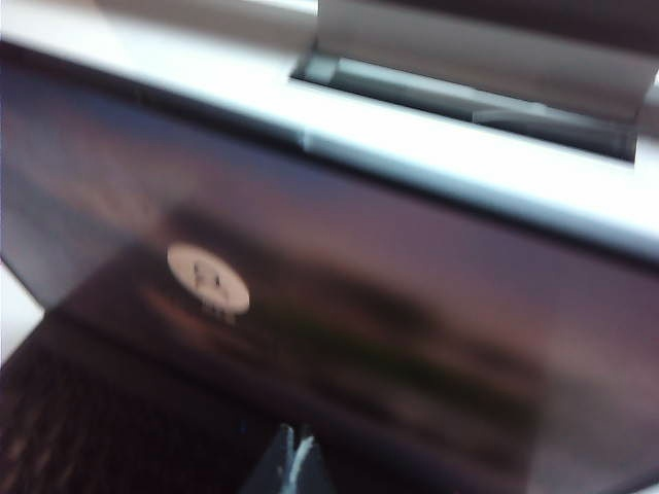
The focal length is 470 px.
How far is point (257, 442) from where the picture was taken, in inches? 11.9 inches
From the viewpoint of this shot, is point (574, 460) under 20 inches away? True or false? true
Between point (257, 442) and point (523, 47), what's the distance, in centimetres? 45.1 centimetres
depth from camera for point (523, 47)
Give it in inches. 19.2 inches
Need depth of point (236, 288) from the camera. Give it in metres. 0.184 metres
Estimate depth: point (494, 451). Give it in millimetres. 192 millimetres
